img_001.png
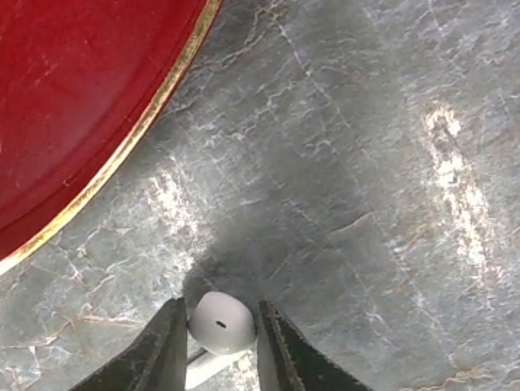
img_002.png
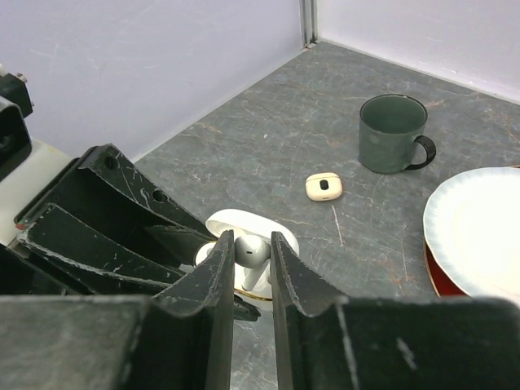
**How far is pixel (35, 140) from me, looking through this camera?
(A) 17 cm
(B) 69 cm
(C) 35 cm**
A

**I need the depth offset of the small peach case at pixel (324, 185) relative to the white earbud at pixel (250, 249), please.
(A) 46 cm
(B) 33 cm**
B

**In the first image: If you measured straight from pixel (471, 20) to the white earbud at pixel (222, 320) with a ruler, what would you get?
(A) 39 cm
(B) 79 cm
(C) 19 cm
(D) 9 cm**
D

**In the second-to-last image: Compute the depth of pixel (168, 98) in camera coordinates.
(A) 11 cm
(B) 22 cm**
A

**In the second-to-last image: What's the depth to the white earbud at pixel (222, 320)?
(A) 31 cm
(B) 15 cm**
B

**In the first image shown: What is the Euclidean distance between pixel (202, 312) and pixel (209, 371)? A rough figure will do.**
2 cm

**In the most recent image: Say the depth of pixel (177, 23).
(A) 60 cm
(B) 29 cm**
A

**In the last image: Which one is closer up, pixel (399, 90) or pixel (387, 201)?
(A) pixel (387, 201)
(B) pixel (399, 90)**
A

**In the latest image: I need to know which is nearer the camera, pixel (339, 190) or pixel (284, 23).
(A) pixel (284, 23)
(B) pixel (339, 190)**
B

